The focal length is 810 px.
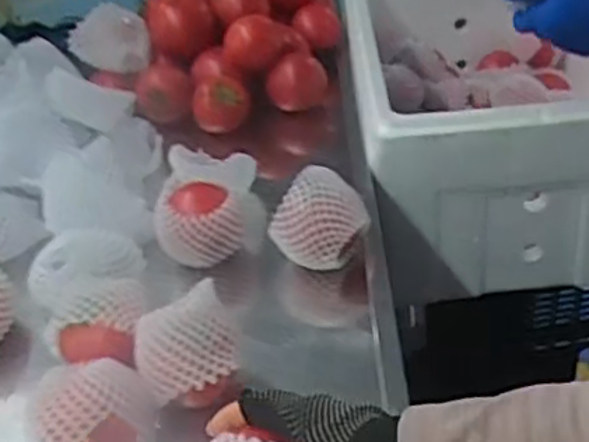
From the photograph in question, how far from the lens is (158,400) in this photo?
1.998ft

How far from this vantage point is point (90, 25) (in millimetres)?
974

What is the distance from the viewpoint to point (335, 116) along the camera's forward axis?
955 millimetres

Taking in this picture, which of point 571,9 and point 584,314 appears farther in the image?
point 584,314

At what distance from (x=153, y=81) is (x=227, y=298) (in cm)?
32.0

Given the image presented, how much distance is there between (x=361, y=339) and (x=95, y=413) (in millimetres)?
302

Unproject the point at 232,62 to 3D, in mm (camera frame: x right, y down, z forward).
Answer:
(-77, -198, 1011)

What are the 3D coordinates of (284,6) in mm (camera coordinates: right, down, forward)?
(-13, -278, 1046)

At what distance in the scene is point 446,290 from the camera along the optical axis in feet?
3.308

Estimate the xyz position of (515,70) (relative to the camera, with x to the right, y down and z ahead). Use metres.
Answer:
(0.338, -0.230, 1.225)

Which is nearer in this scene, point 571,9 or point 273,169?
point 571,9

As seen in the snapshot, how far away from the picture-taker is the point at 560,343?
1217 millimetres

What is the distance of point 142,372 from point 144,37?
554mm

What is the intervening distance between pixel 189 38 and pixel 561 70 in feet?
1.891

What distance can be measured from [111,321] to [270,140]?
426 mm

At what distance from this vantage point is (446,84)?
4.017ft

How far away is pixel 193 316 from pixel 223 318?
0.089 ft

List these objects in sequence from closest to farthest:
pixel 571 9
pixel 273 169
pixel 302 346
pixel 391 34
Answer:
pixel 571 9
pixel 302 346
pixel 273 169
pixel 391 34

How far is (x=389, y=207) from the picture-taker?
0.914 meters

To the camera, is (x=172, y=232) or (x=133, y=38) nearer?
(x=172, y=232)

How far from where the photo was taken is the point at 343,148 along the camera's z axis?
3.280ft

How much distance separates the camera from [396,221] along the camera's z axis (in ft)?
3.045

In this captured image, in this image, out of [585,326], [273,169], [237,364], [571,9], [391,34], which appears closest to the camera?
[237,364]
